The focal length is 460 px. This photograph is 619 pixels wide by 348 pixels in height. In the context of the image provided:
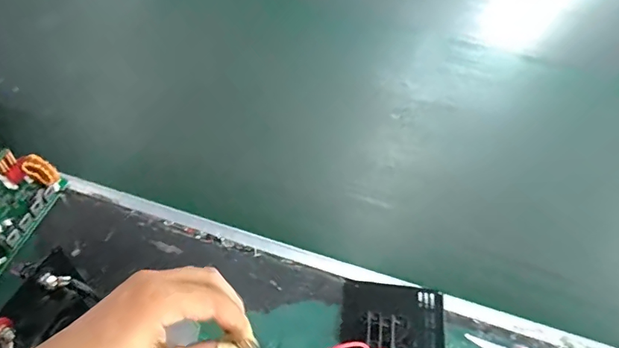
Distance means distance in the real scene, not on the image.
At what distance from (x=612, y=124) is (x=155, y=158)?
1432mm

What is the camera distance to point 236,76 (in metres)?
1.374

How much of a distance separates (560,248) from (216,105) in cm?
119.0

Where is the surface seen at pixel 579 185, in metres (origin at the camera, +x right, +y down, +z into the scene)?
(0.829, 0.041, 1.618)

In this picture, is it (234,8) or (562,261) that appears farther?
(562,261)

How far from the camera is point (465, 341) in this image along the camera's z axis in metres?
0.440

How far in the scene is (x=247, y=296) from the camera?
16.94 inches

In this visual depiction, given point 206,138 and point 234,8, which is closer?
point 234,8

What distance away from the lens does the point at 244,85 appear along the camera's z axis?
1405mm

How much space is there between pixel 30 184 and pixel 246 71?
0.975 metres

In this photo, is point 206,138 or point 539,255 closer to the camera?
point 206,138

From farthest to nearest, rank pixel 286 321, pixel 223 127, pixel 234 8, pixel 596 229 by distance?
pixel 596 229 > pixel 223 127 > pixel 234 8 > pixel 286 321

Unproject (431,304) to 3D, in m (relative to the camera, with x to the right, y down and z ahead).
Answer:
(0.107, 0.120, 0.440)

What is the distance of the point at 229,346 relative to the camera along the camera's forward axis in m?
0.289

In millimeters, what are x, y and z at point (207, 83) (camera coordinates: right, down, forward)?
(-317, -273, 1377)

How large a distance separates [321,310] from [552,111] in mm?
1356

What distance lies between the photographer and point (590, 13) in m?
1.399

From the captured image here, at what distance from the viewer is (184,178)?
1535mm

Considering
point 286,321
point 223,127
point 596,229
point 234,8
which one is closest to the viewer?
point 286,321

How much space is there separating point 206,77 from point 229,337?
1.171 meters

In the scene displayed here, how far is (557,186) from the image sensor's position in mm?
1617

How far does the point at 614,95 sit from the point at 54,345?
1682 mm

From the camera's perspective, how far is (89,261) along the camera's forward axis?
0.427 metres
